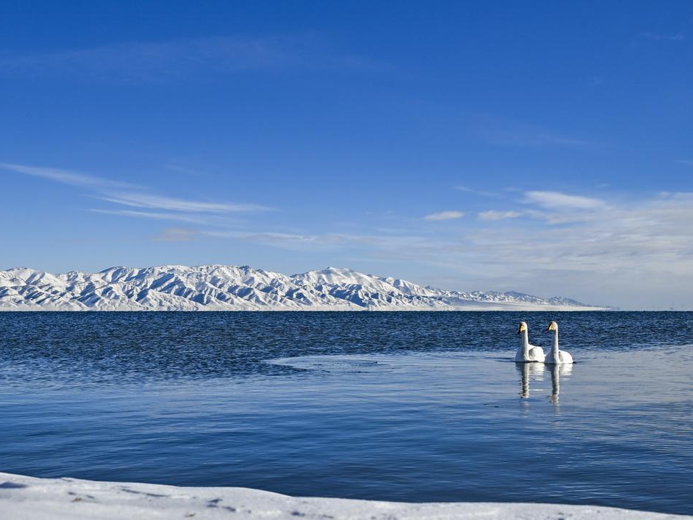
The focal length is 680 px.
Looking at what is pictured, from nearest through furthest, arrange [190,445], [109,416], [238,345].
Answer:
[190,445]
[109,416]
[238,345]

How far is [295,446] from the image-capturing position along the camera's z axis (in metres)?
14.0

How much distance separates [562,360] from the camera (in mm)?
32836

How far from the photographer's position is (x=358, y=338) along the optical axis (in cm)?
6601

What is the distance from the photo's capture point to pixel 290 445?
46.5 feet

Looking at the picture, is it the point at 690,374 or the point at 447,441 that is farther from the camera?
the point at 690,374

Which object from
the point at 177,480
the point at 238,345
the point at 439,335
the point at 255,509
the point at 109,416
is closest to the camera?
the point at 255,509

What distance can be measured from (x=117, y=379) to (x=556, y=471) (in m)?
20.3

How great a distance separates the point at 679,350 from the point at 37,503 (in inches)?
1781

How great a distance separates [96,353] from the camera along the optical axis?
43912mm

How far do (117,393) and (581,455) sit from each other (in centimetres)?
1573

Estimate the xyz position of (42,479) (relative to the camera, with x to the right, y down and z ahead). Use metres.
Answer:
(-4.34, 3.14, 9.65)

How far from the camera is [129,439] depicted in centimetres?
1481

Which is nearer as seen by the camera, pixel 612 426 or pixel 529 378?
pixel 612 426

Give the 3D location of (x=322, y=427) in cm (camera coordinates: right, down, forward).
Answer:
(-57, 401, 1626)

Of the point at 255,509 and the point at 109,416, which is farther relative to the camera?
the point at 109,416

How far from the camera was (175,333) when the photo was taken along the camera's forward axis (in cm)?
7841

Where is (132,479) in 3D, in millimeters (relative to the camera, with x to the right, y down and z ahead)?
(-3605, 3700, 11436)

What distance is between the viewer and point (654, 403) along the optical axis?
19.8m

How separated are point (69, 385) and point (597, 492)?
2055cm

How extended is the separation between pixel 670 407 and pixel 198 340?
161 ft

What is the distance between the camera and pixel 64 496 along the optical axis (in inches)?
346

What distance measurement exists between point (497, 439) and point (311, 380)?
1330 centimetres
